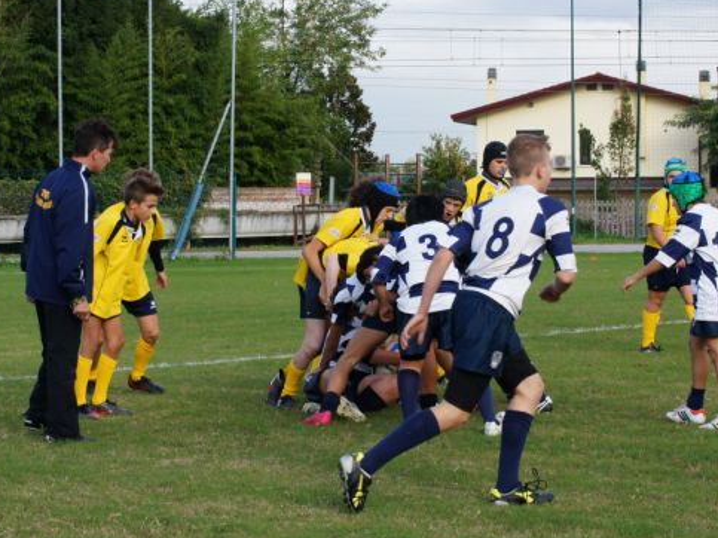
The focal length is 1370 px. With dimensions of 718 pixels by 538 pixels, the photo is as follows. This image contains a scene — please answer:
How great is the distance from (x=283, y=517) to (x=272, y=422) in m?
3.01

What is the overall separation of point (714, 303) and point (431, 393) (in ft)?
6.67

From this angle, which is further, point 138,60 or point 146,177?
point 138,60

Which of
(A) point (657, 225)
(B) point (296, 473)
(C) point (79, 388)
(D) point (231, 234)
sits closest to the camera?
(B) point (296, 473)

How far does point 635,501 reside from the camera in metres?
7.02

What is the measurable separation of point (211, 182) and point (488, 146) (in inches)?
1366

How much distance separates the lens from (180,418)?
31.8 feet

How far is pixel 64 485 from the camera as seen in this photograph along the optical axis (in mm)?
7280

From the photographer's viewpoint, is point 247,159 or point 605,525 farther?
point 247,159

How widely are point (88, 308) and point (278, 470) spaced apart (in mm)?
1683

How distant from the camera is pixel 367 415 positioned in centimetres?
997

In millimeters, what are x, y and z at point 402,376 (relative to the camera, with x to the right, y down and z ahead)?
(280, 699, 8885)

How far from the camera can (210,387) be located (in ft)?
37.3

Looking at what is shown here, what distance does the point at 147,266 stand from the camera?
29.9 meters

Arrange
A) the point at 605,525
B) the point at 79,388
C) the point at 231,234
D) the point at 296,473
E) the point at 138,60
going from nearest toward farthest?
1. the point at 605,525
2. the point at 296,473
3. the point at 79,388
4. the point at 231,234
5. the point at 138,60

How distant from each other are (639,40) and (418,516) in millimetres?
49706

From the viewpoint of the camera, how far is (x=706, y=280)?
31.1 feet

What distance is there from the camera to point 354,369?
1018 cm

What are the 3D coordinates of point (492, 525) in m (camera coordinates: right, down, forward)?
(0.63, 1.21, 6.49)

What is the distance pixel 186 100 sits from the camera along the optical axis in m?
53.2

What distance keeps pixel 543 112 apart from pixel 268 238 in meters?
25.2

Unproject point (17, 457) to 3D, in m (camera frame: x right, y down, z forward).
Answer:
(-2.03, 1.12, 8.10)

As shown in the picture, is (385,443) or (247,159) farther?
(247,159)
